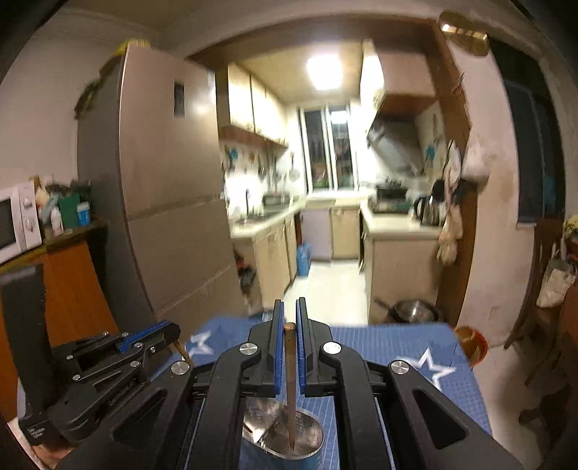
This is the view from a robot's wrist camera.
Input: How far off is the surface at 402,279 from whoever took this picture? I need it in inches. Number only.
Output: 52.7
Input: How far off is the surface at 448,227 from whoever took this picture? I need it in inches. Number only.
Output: 39.5
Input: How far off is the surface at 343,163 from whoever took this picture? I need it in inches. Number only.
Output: 122.9
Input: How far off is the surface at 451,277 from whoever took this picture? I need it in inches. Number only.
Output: 43.5
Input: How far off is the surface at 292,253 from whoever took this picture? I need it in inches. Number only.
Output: 97.8
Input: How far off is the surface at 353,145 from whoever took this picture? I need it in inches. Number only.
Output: 116.6
